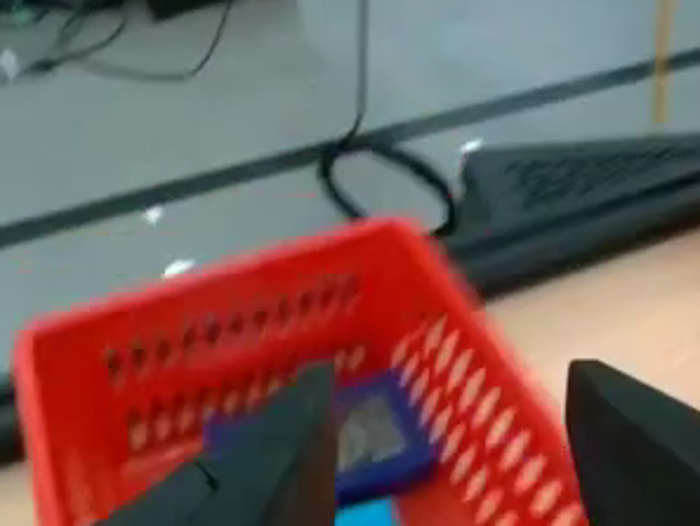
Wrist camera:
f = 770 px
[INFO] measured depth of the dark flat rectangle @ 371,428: 8.9 inches.
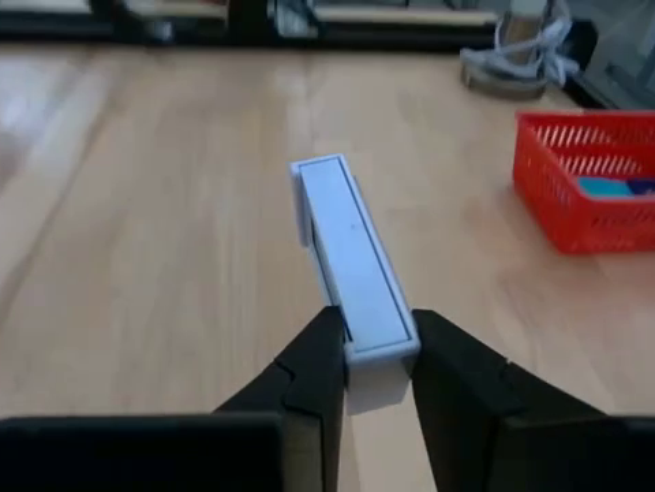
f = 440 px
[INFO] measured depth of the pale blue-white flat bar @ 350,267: 3.7 inches.
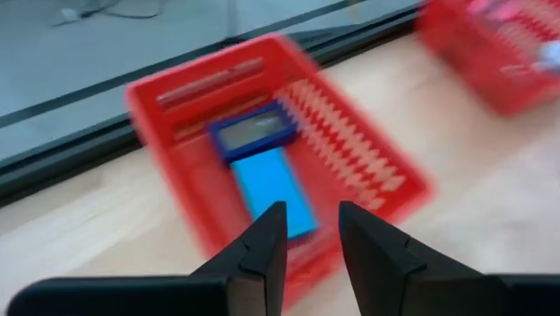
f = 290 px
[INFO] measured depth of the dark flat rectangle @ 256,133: 8.4 inches.
